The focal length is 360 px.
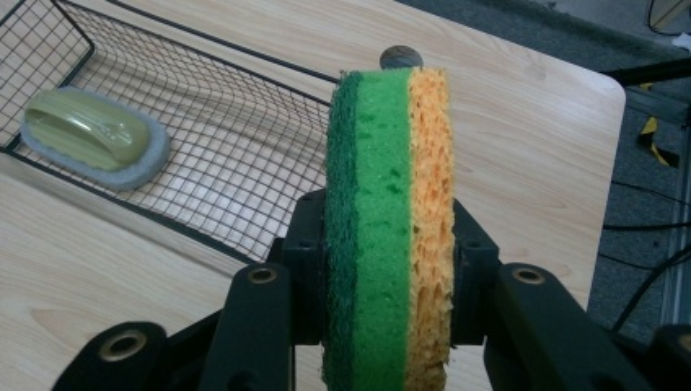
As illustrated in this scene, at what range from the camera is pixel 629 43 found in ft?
4.108

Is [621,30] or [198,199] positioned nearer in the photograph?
[198,199]

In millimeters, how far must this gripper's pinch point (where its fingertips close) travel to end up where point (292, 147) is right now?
264

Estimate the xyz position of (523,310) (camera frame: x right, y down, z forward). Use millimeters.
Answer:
(31, 20, 62)

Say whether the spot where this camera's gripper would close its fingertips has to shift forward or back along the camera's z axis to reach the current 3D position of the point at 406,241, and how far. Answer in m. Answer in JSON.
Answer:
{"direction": "back", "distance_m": 0.043}

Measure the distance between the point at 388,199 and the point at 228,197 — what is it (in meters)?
0.297

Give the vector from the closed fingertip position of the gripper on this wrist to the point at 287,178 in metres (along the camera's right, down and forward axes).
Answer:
(-0.065, -0.023, 0.239)

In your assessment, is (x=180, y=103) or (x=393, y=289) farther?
(x=180, y=103)

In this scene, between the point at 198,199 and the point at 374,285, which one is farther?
the point at 198,199

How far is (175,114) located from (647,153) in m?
1.333

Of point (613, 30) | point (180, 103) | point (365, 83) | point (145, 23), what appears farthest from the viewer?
point (613, 30)

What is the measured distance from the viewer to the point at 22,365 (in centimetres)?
29.1

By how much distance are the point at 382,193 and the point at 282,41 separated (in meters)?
0.389

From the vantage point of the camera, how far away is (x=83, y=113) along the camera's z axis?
12.12 inches

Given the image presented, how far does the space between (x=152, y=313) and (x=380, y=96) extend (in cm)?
31.5

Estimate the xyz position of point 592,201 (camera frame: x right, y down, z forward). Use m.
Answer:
(0.250, 0.006, 0.355)

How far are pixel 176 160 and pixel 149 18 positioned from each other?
0.192 m

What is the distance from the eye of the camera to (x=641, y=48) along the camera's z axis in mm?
1247

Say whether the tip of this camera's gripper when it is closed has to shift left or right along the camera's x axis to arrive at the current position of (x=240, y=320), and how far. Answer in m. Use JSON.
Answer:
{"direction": "left", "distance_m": 0.026}

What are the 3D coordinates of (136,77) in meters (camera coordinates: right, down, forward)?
(-0.228, -0.128, 0.384)

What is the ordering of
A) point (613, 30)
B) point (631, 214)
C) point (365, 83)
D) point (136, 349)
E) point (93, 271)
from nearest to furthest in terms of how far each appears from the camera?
point (136, 349)
point (365, 83)
point (93, 271)
point (631, 214)
point (613, 30)

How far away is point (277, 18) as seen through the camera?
0.419 meters

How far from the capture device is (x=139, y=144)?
325 mm

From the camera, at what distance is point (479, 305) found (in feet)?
0.254

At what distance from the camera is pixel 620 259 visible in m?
0.982

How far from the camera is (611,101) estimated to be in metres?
0.398

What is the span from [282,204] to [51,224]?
21.7 cm
